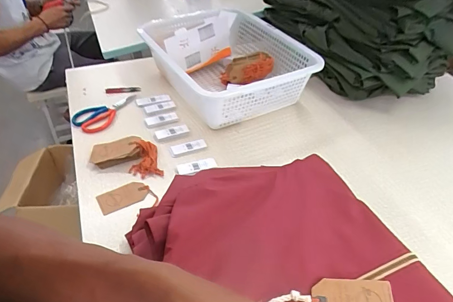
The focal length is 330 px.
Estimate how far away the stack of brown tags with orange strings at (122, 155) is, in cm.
74.2
